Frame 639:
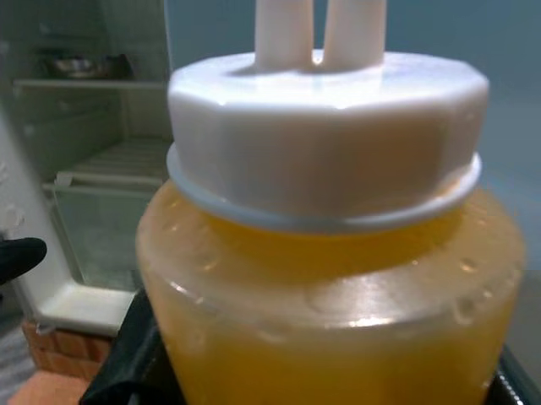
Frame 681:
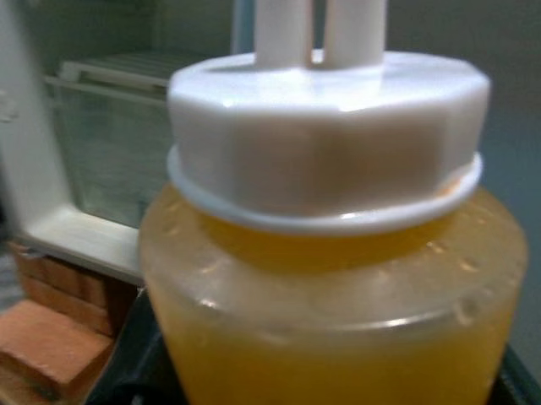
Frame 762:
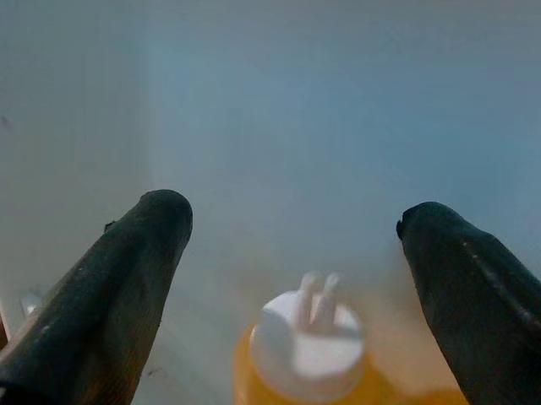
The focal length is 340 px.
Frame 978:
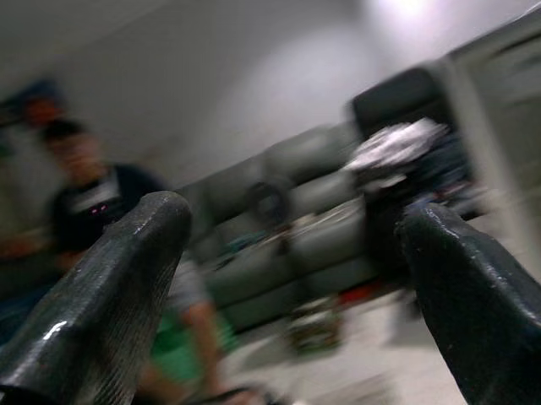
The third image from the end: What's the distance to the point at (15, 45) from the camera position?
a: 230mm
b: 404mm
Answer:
b
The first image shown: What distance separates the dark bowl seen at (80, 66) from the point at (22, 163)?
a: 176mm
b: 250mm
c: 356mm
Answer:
a
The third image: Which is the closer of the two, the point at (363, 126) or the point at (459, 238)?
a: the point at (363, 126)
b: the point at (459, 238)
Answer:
b
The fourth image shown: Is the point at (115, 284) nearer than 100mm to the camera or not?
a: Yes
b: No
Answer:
a
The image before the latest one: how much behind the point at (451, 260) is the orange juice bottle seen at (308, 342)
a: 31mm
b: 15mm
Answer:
a
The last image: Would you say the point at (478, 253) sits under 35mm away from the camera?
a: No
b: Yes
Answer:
a
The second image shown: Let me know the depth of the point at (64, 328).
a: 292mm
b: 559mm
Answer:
b
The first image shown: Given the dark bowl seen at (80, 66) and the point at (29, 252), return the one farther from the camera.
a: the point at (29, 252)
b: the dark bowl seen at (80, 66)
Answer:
b
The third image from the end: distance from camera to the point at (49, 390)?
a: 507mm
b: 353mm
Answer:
a
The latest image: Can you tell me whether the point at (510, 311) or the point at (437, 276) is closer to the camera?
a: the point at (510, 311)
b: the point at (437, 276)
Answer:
a
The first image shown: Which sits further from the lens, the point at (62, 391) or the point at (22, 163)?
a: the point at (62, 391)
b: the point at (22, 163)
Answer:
a
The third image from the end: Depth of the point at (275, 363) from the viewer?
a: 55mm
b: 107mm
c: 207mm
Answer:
a
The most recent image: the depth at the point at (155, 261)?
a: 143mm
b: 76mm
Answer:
b
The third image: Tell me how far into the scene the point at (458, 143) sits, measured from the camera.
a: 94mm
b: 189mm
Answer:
a
